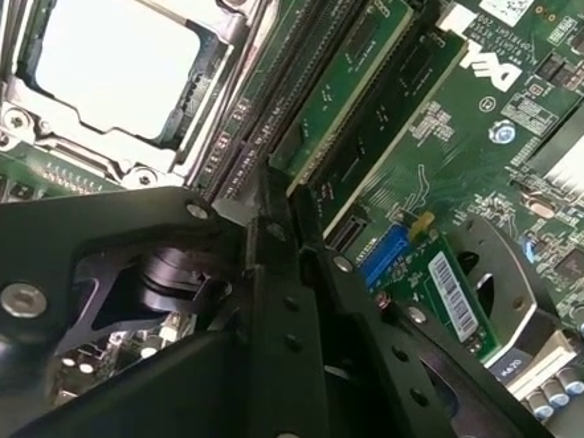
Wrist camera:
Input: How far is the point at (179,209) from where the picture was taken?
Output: Around 11.3 cm
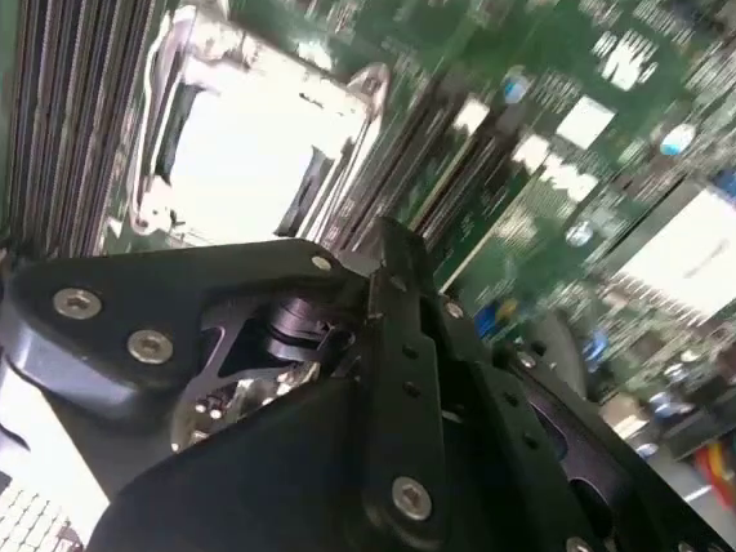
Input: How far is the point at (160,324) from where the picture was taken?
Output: Around 7.9 cm
